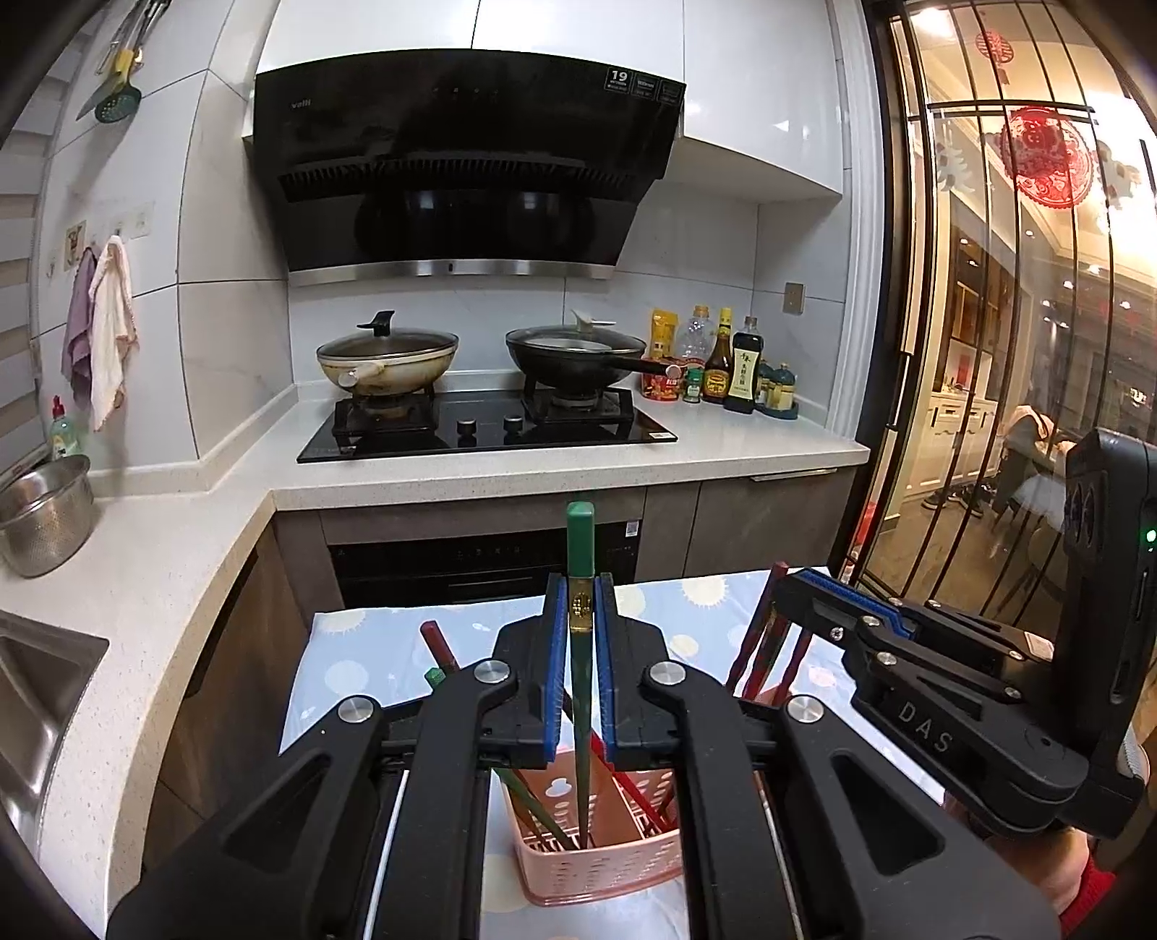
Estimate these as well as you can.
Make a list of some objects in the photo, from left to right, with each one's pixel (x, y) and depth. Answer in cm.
stainless steel pot: [384, 360], 77.8 cm
black gas stove: [426, 421], 90.8 cm
black range hood: [453, 161], 73.0 cm
black frying pan: [583, 359], 89.8 cm
yellow food packet: [664, 324], 128.5 cm
dark sauce bottle: [747, 343], 111.3 cm

